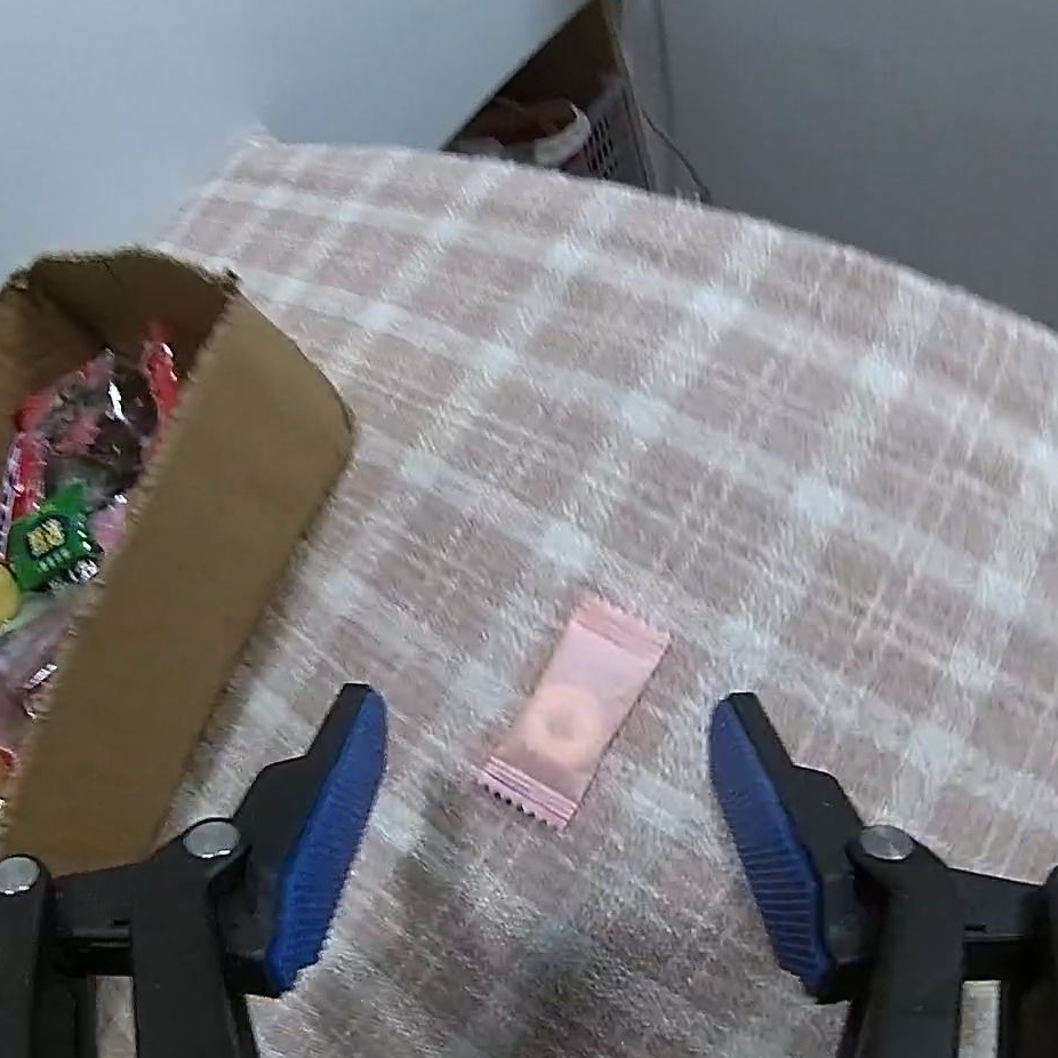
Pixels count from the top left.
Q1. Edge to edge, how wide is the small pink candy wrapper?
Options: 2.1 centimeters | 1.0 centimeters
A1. 2.1 centimeters

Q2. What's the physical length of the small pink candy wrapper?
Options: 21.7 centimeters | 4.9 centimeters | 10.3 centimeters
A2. 4.9 centimeters

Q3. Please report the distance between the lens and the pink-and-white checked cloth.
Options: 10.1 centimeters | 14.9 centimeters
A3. 14.9 centimeters

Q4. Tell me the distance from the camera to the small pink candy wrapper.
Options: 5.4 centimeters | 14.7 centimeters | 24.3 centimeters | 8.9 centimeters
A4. 14.7 centimeters

